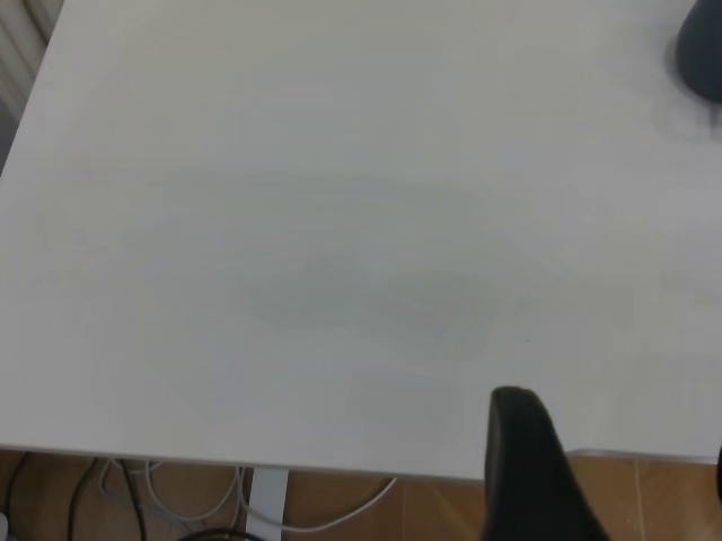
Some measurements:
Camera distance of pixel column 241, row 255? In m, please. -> ~0.513 m.
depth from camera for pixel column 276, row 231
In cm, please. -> ~52.1 cm.
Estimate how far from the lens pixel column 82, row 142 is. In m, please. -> ~0.558 m.
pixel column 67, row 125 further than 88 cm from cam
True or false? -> False.
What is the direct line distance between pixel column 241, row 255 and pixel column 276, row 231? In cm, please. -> ~3.2 cm.
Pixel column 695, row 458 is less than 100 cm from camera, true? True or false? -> True.
